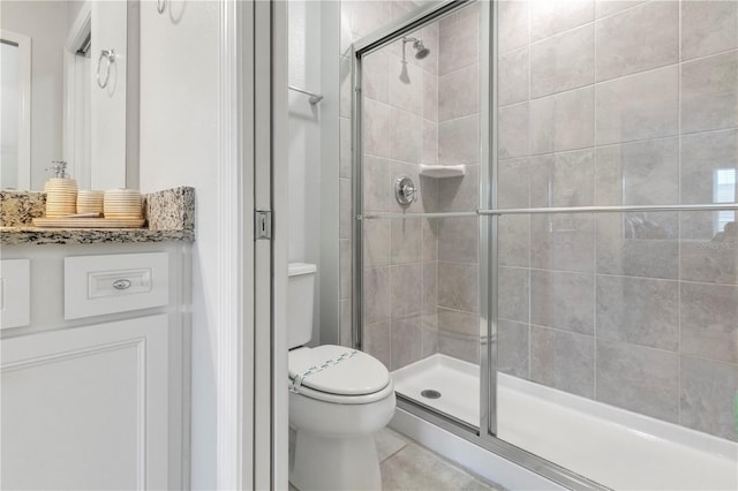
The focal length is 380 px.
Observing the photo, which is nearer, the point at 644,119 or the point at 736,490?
the point at 736,490

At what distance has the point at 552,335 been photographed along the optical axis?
204cm

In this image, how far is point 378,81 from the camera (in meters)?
2.05

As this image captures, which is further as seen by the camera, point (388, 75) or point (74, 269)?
point (388, 75)

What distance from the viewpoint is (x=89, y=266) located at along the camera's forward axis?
0.82m

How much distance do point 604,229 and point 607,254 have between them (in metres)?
0.12

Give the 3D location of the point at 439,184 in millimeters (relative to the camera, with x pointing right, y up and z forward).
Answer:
(431, 368, 2338)

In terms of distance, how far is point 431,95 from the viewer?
2.35 metres

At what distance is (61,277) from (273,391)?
0.50 m

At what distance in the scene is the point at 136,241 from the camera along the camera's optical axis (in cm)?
88

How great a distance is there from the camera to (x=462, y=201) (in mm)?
2266

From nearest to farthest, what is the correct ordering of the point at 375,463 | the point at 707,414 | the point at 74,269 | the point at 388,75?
1. the point at 74,269
2. the point at 375,463
3. the point at 707,414
4. the point at 388,75

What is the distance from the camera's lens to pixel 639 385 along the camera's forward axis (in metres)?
1.78

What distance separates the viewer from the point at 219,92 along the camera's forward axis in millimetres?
825

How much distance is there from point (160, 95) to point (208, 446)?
99 centimetres

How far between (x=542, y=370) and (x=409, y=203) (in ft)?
3.81

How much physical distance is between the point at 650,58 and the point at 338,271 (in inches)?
67.5

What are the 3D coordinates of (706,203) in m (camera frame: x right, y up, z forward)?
(1.40, 0.18, 1.60)

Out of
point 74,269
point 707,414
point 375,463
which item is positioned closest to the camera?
point 74,269

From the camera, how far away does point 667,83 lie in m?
1.68

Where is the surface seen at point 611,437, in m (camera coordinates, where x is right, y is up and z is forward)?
(1.10, -0.87, 1.74)

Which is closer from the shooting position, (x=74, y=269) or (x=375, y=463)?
(x=74, y=269)

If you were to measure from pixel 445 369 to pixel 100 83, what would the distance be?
7.21 ft
